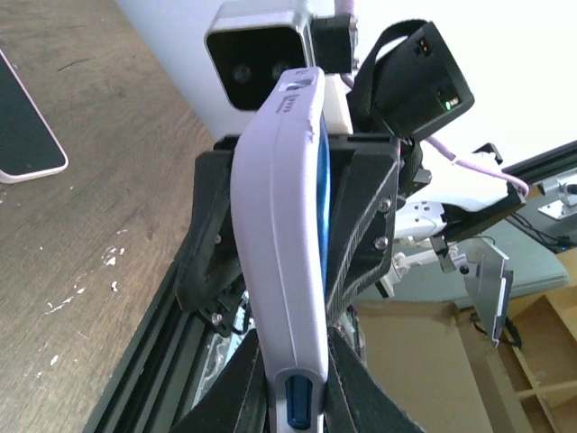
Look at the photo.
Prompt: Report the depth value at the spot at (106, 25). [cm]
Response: 52.6 cm

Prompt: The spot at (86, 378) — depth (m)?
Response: 0.304 m

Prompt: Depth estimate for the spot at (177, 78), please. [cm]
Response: 68.1 cm

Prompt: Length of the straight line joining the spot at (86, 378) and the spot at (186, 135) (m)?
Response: 0.414 m

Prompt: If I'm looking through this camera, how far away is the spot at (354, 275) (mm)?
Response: 160 mm

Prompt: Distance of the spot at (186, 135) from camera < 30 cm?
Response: No

